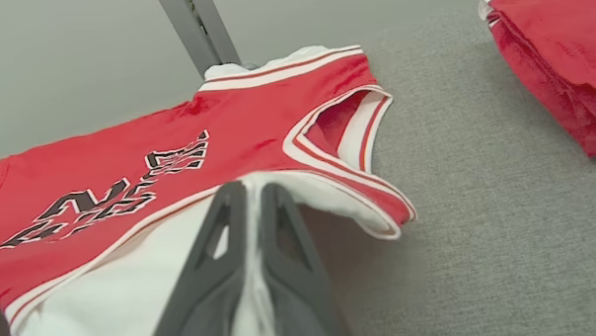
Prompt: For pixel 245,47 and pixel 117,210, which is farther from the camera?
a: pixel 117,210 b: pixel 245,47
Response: b

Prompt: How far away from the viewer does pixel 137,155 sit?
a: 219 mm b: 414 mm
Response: b

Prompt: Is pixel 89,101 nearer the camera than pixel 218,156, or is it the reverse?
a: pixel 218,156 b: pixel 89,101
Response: a

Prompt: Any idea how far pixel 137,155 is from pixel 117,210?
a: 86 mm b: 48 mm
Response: a

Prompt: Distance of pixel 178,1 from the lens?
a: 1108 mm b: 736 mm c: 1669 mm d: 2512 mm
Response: b

